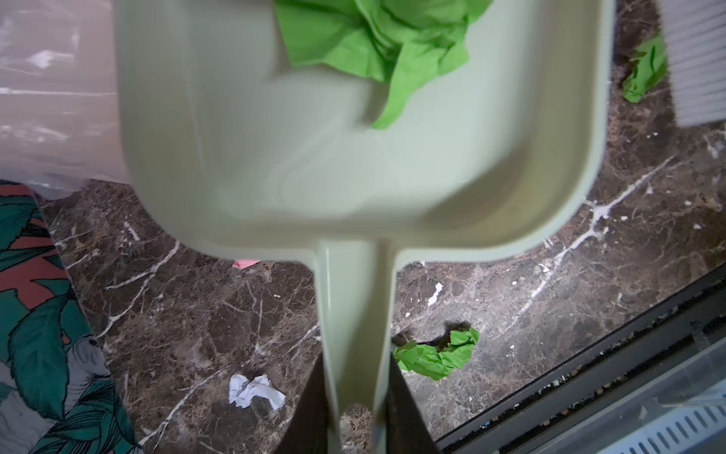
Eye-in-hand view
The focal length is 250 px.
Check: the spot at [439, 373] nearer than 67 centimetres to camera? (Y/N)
Y
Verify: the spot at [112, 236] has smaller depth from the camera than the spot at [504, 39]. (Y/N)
N
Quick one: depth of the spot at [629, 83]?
30.4 centimetres
